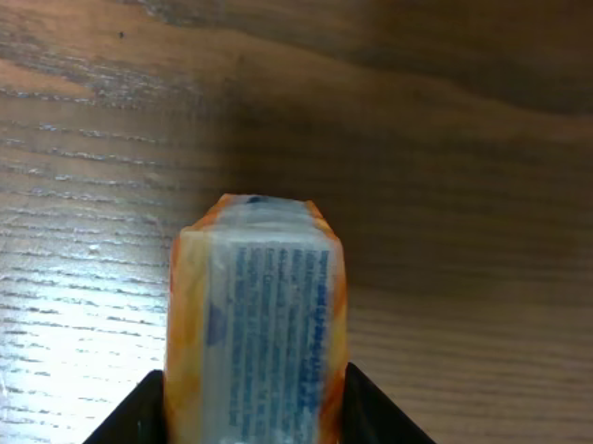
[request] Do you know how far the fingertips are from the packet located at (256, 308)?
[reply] 0.034 meters.
